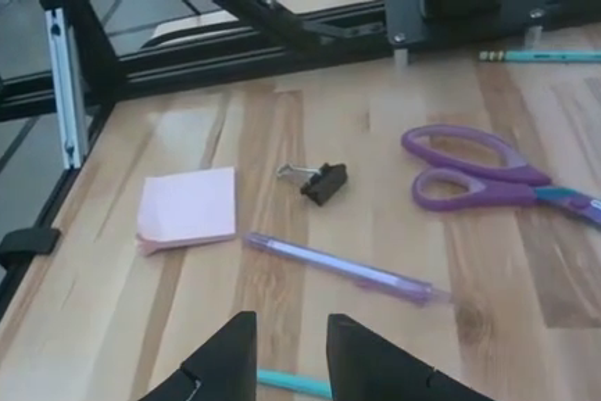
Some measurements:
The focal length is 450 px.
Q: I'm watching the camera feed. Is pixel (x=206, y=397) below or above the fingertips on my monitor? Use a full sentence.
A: In the camera image, pixel (x=206, y=397) is below the fingertips.
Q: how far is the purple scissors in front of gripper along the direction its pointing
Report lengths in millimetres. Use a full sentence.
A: Depth-wise, along the approach, the purple scissors lie in front of the fingers by 191 mm.
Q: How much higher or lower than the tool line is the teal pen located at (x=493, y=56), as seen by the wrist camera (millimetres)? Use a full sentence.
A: From the hand camera's perspective, the teal pen located at (x=493, y=56) is offset from the gripper centerline by 79 mm up.
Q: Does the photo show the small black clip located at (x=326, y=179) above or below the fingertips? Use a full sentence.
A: The small black clip located at (x=326, y=179) appears above the fingertips in the photo.
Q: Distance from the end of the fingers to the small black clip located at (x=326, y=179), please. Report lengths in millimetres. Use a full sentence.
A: The separation between the fingertips and the small black clip located at (x=326, y=179) measures 232 mm.
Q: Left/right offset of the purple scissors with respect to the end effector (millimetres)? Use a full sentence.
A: The left/right gap between the gripper fingers and the purple scissors measures 157 mm to the right.
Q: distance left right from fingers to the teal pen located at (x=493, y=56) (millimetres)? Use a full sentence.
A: The off-center distance of the teal pen located at (x=493, y=56) from the gripper centerline is 196 mm to the right.
